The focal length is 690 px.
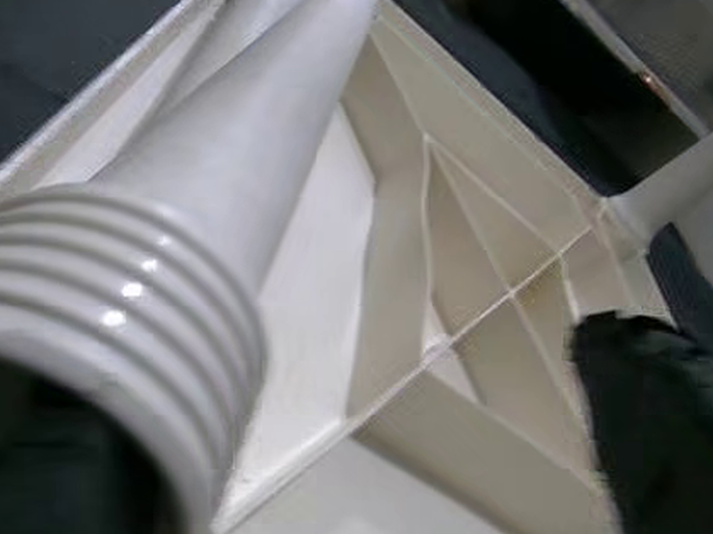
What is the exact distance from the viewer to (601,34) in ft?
2.442

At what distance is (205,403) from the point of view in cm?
7.2

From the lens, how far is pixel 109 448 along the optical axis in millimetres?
65

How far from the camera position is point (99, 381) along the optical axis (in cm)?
6.5

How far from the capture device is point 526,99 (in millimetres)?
648

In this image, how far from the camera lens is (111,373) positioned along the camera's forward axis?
65mm

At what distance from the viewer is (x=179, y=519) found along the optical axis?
0.230 ft

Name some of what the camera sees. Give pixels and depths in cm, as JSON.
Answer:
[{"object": "loose leg", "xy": [97, 332], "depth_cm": 6.6}]

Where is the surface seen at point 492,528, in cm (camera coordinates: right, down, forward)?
(3.9, 7.5, 19.9)

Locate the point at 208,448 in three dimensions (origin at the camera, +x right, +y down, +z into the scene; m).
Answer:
(-0.016, 0.019, 0.071)

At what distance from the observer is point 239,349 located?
3.15 inches
